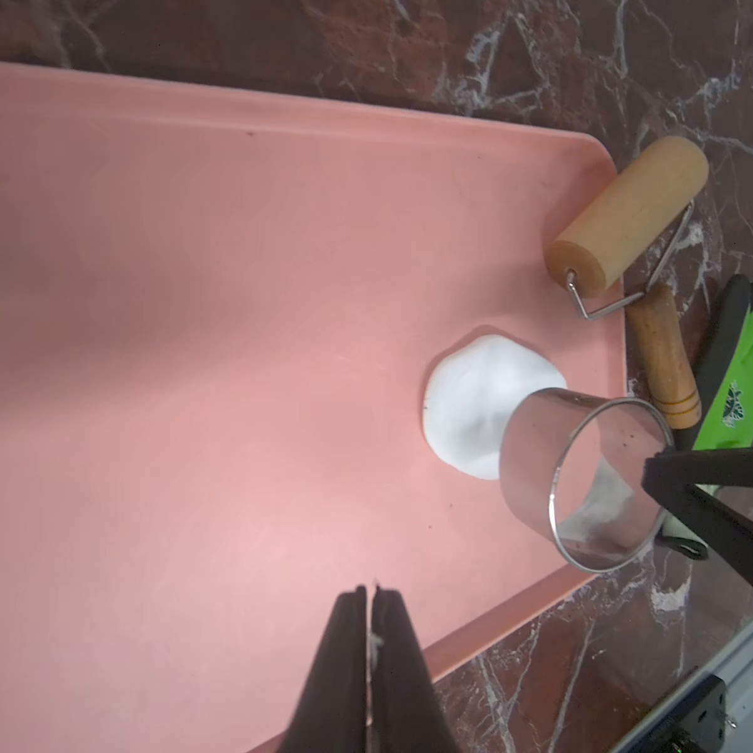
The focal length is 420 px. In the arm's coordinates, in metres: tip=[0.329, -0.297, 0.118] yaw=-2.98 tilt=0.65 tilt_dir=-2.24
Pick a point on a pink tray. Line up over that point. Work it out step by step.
Pink tray: pixel (122, 299)
Going straight down, the gripper lands at: (253, 489)
Error right in the image ≈ -0.048 m
Error up in the image ≈ 0.075 m
Image right, in the arm's axes = (cos(yaw), sin(yaw)) = (cos(-2.98), sin(-2.98)) = (-0.987, -0.161)
Image up, in the arm's axes = (-sin(yaw), cos(yaw)) = (0.161, -0.987)
Move = error right * image right + error up * image up = -0.048 * (-0.987, -0.161) + 0.075 * (0.161, -0.987) = (0.059, -0.066) m
New position = tip + move = (0.329, -0.297) + (0.059, -0.066) = (0.388, -0.363) m
Distance to move = sqrt(0.059^2 + (-0.066)^2) = 0.089 m
Lined up before moving (within 0.02 m)? 0.089 >= 0.02, so no
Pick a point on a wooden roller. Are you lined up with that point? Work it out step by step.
Wooden roller: pixel (653, 317)
Going straight down, the gripper lands at: (253, 489)
Error right in the image ≈ 0.255 m
Error up in the image ≈ 0.077 m
Image right, in the arm's axes = (cos(yaw), sin(yaw)) = (cos(-2.98), sin(-2.98)) = (-0.987, -0.161)
Image up, in the arm's axes = (-sin(yaw), cos(yaw)) = (0.161, -0.987)
Move = error right * image right + error up * image up = 0.255 * (-0.987, -0.161) + 0.077 * (0.161, -0.987) = (-0.239, -0.117) m
New position = tip + move = (0.329, -0.297) + (-0.239, -0.117) = (0.090, -0.414) m
Distance to move = sqrt((-0.239)^2 + (-0.117)^2) = 0.266 m
Lined up (within 0.02 m)? 0.266 >= 0.02, so no
